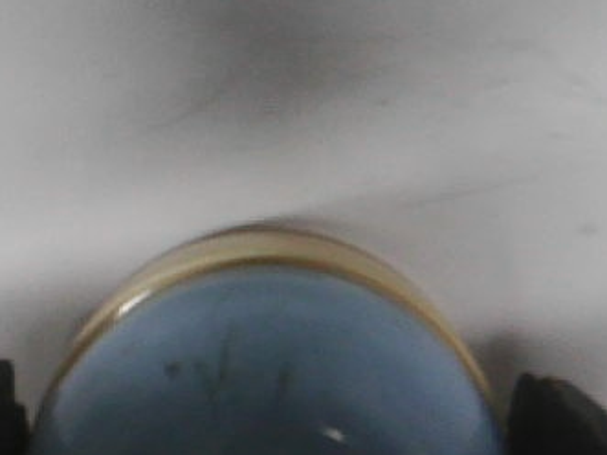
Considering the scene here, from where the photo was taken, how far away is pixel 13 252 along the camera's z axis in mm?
130

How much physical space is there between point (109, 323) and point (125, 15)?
47 mm

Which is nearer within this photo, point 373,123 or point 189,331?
point 189,331

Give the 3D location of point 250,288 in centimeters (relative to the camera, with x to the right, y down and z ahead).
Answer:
(-0.6, 0.7, 9.7)

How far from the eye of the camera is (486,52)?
130 mm

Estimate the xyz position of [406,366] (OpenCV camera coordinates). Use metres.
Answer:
(0.011, 0.015, 0.095)

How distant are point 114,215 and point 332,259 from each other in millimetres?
38

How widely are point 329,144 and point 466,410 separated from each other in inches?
1.87

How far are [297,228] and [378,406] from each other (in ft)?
0.148

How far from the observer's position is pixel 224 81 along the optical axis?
0.129m

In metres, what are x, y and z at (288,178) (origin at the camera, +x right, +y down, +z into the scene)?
(-0.002, -0.007, 0.131)

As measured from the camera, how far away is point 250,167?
13.1cm

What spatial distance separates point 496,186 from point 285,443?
6.0cm

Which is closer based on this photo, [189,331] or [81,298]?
[189,331]

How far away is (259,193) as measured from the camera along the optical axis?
0.131 meters

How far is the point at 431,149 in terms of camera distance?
13.2 cm

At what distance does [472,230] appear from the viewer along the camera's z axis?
0.134m

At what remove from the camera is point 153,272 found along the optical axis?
0.109 meters

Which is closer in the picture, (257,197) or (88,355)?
(88,355)

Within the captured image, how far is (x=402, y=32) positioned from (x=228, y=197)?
0.113ft

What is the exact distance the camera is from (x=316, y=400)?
0.090 m
